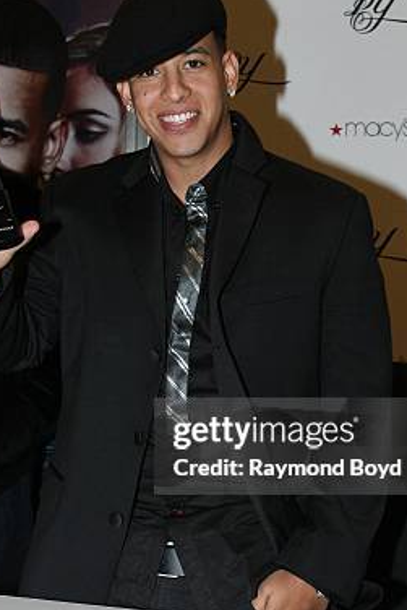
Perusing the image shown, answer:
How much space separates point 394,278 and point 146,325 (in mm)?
1359

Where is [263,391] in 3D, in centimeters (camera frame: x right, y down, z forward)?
(10, 14, 222)

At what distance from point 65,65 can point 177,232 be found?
1.46 meters

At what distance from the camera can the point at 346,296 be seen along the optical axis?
2.24 m

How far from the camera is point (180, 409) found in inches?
86.5

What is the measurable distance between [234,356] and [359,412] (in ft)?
0.75

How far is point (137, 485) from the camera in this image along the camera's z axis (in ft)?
7.12

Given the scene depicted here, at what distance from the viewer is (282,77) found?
3539 millimetres

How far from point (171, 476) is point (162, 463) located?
1.1 inches

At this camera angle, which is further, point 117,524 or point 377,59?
point 377,59

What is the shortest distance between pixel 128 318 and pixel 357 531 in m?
0.51

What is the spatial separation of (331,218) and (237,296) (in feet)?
0.69

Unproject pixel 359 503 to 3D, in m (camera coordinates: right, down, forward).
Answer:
(0.25, 0.32, 2.20)

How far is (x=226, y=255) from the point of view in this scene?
2.24 m

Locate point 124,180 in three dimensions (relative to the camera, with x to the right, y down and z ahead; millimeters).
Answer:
(-140, -218, 2371)

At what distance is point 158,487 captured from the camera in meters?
2.17

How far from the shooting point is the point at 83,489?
7.22 ft

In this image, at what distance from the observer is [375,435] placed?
7.47 ft

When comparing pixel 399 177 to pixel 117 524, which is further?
pixel 399 177

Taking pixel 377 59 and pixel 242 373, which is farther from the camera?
pixel 377 59

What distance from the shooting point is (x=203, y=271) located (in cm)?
225
